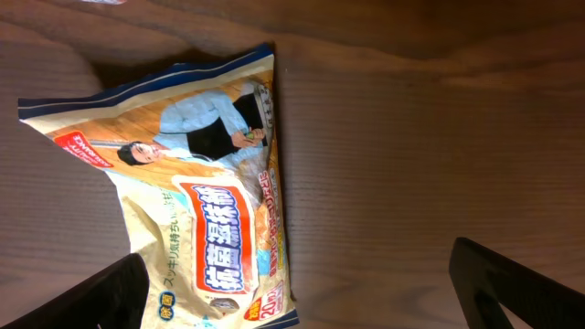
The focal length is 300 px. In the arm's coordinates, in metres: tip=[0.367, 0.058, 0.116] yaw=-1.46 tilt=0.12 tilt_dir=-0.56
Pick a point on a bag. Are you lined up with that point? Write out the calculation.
Bag: pixel (174, 131)
Spot straight below the gripper: (278, 168)
Offset right in the picture ≈ -0.056 m
Offset up in the picture ≈ 0.028 m
Picture right, in the arm's axes = (cos(yaw), sin(yaw)) = (cos(-1.46), sin(-1.46)) = (0.111, -0.994)
Picture up, in the arm's axes = (-sin(yaw), cos(yaw)) = (0.994, 0.111)
Move = offset right * picture right + offset up * picture up = -0.056 * (0.111, -0.994) + 0.028 * (0.994, 0.111) = (0.022, 0.059) m
Target = tip + move = (0.367, 0.058) + (0.022, 0.059) = (0.389, 0.117) m
Length of the move = sqrt(0.022^2 + 0.059^2) = 0.063 m
Lined up (within 0.02 m)? 0.063 >= 0.02, so no
